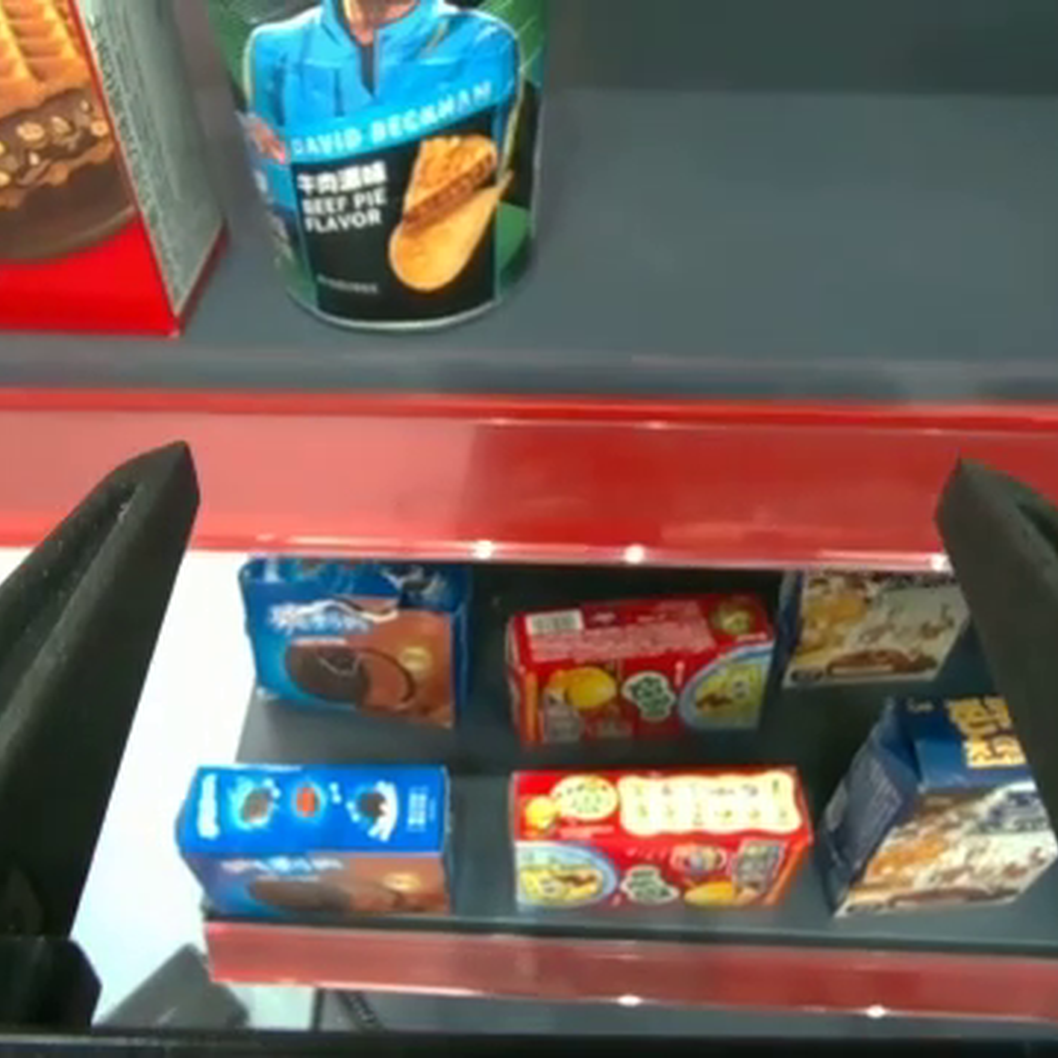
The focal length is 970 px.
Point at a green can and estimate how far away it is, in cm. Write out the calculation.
Pixel: (398, 163)
Opposite edges: (251, 164), (536, 164)
Size in pixels = 536 - 251 = 285 px
Physical size: about 6.1 cm
Depth = focal length * physical size / size in pixels = 970 * 6.1 / 285 = 20.8 cm
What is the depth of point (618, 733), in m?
0.566
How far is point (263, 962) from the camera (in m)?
0.522
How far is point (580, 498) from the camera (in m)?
0.222
